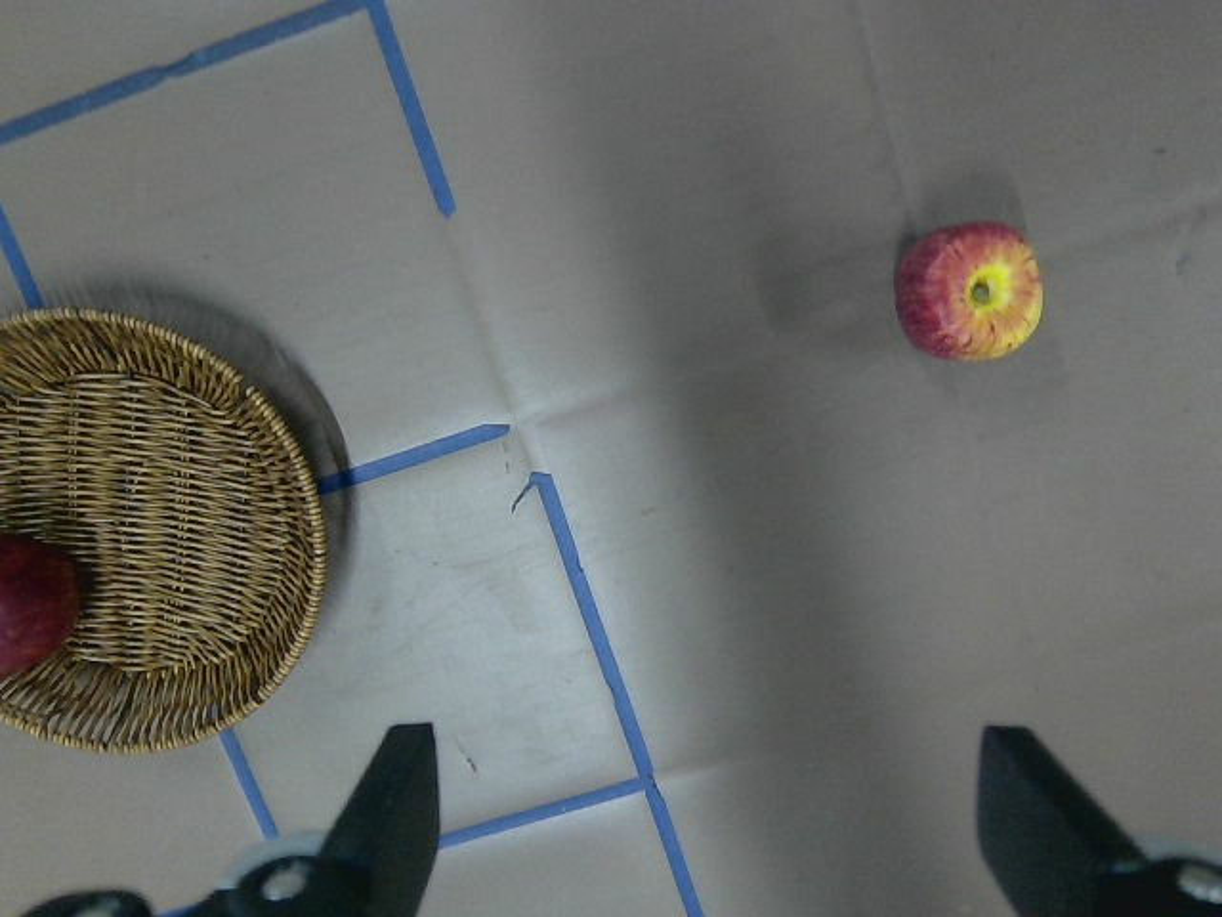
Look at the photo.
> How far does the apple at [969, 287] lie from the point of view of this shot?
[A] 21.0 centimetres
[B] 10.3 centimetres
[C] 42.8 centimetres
C
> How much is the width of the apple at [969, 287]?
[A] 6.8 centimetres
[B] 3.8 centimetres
A
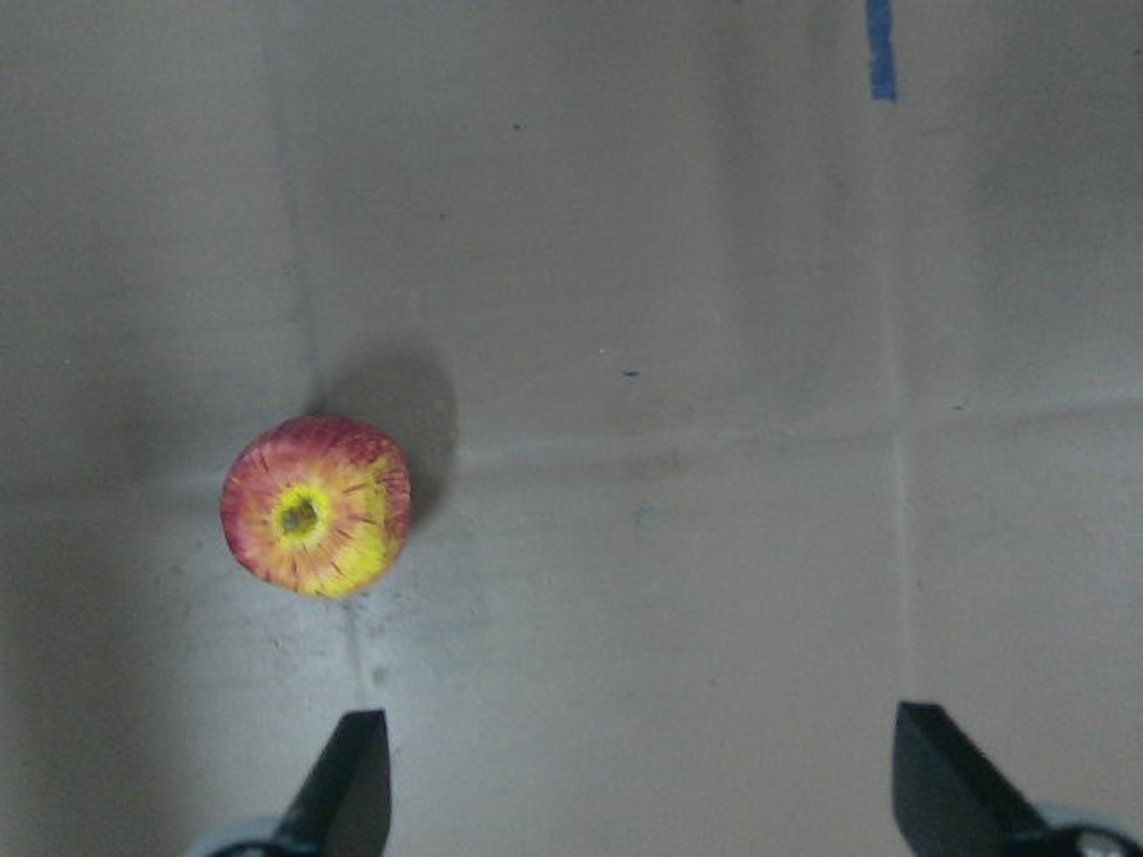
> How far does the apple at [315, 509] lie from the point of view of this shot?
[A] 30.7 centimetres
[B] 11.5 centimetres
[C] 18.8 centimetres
A
